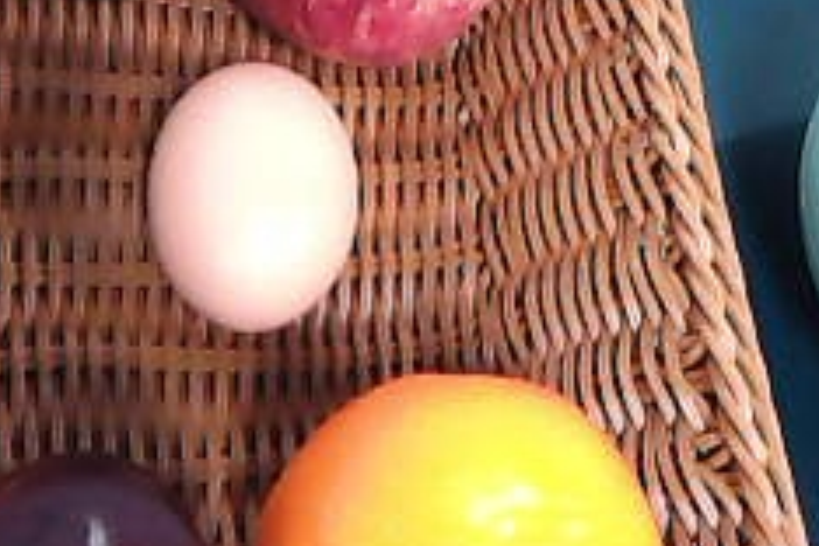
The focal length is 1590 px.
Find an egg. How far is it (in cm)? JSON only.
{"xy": [250, 180], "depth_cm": 32.0}
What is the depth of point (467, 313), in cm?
36.9
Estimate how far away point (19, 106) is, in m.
0.352
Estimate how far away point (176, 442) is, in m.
0.336
